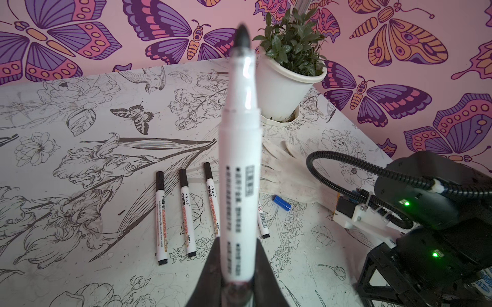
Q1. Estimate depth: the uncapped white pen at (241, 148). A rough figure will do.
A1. approx. 5 cm

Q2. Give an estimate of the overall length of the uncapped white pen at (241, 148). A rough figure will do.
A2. approx. 8 cm

